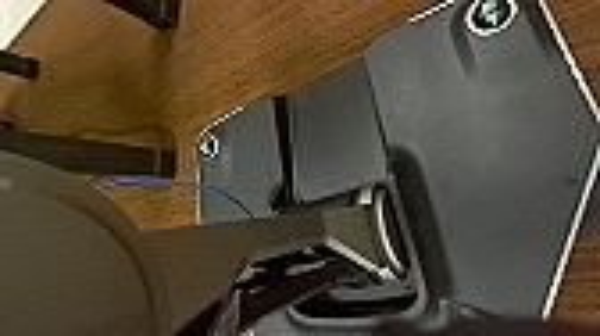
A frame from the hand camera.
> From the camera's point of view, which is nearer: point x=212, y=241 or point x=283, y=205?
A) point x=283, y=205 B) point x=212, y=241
B
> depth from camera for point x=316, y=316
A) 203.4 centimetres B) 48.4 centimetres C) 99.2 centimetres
B
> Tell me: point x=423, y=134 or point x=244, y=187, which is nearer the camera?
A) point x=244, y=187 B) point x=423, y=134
B
